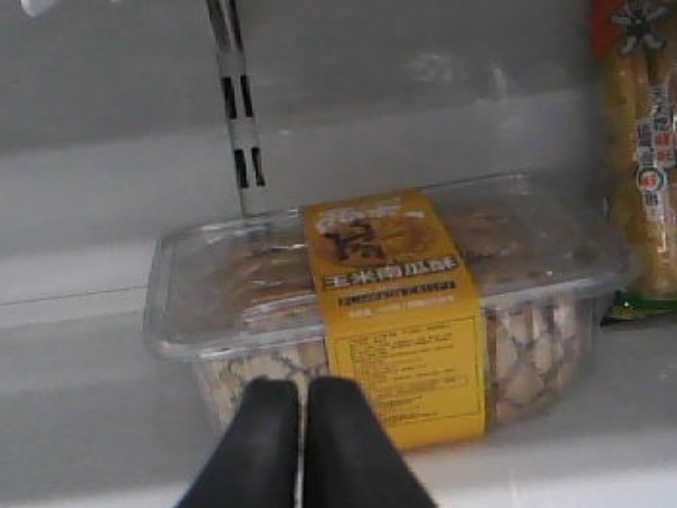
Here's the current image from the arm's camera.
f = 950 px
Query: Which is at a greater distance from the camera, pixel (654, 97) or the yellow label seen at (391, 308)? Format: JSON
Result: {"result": "pixel (654, 97)"}
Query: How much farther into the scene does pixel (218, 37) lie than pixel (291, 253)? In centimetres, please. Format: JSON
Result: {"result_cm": 8.5}
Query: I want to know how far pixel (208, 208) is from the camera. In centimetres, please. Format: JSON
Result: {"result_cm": 64.2}
